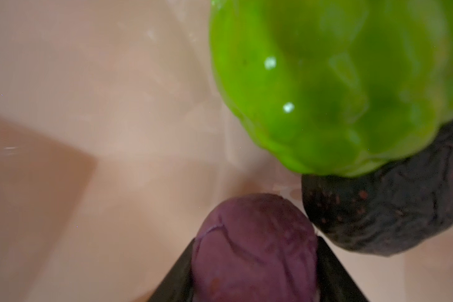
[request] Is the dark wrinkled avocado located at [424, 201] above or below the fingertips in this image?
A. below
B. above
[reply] B
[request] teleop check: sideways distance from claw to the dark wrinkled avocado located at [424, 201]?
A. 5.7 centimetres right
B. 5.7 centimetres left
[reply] A
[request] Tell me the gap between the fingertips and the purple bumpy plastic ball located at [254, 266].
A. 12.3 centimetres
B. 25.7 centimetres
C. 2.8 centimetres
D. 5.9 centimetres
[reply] C
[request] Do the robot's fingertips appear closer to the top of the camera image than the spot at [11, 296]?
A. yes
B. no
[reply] A
